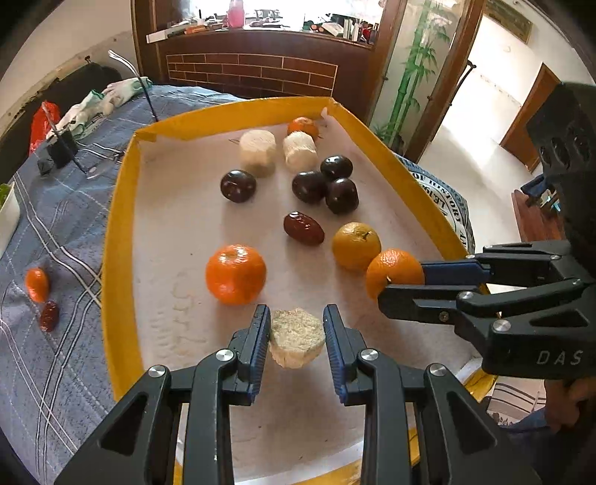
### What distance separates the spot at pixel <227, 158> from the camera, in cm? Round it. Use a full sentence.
The spot at pixel <227, 158> appears at a camera distance of 21 cm.

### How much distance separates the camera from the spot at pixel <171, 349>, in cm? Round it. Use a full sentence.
The camera is separated from the spot at pixel <171, 349> by 12 cm.

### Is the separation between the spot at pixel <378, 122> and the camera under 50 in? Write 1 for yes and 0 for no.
1

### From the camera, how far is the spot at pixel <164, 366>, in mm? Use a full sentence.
The distance between the lens and the spot at pixel <164, 366> is 66 mm.

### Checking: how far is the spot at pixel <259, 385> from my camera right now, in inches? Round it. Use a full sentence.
The estimated depth of the spot at pixel <259, 385> from the camera is 3 in.

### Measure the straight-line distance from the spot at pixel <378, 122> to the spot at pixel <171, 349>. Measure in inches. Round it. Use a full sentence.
From the spot at pixel <378, 122> to the spot at pixel <171, 349> it is 41 in.

